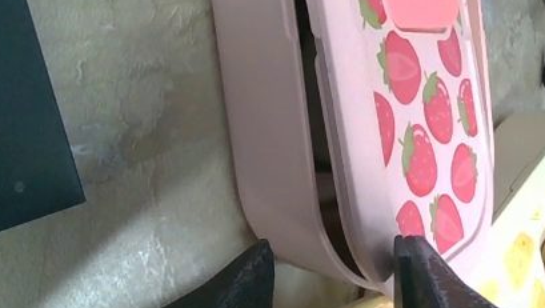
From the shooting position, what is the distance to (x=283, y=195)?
0.548 feet

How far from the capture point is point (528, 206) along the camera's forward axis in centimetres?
23.6

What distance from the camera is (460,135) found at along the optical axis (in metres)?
0.190

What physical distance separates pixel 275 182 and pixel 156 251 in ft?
0.143

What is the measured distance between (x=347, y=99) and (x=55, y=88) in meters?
0.078

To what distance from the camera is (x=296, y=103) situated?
6.02 inches

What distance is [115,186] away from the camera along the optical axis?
6.86 inches

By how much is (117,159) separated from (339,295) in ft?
0.345

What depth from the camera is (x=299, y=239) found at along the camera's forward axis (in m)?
0.169

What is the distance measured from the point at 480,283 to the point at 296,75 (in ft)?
0.389

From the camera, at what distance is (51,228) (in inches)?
6.44

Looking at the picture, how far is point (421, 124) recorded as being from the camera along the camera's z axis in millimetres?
172

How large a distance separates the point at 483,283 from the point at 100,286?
0.446ft

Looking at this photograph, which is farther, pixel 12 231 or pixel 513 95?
pixel 513 95

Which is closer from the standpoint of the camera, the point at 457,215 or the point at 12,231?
the point at 12,231

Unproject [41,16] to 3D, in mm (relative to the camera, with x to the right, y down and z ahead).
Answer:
(-59, -36, 161)

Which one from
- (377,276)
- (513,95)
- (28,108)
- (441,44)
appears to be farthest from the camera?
(513,95)

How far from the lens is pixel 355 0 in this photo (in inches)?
5.88

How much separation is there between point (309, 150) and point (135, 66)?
6.0 centimetres

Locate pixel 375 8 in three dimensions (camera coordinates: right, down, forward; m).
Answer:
(0.029, -0.040, 0.157)

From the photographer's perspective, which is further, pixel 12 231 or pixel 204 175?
pixel 204 175

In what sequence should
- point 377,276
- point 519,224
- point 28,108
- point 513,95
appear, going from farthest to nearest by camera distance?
point 513,95, point 519,224, point 377,276, point 28,108

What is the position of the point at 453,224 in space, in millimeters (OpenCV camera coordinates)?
(61, 24, 185)
